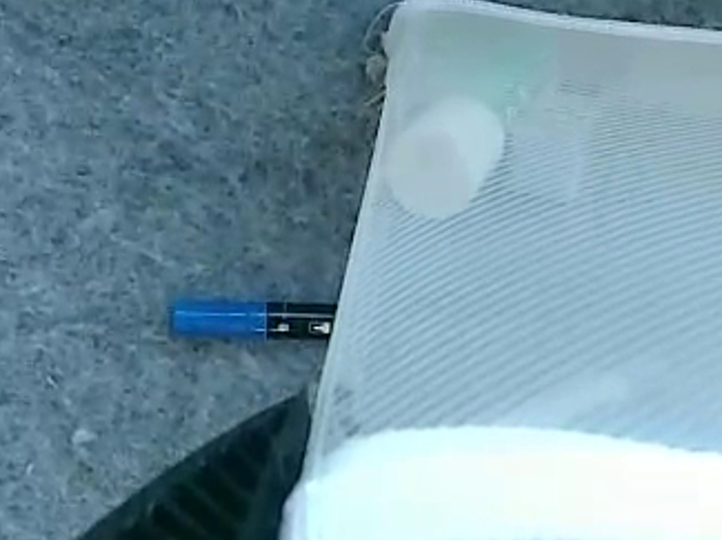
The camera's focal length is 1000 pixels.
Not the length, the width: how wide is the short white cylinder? 25 mm.
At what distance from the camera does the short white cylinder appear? 254 mm.
